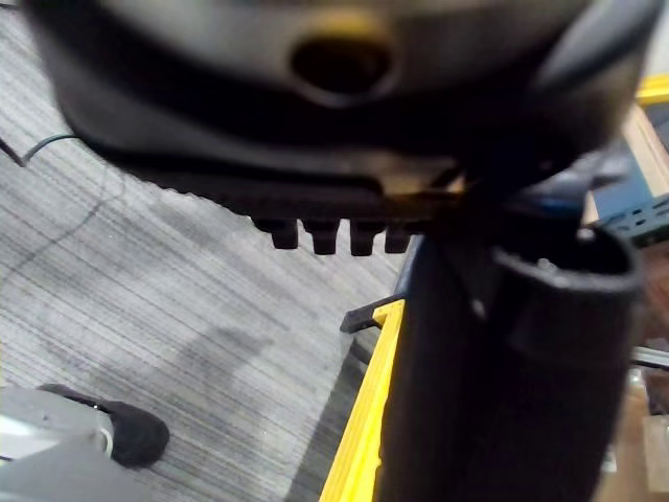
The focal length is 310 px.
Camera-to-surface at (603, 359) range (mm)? 41mm
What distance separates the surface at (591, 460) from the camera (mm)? 46mm
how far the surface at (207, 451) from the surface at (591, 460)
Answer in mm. 643mm
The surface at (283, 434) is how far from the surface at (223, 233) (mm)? 433mm
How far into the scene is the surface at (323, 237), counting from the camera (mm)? 107mm
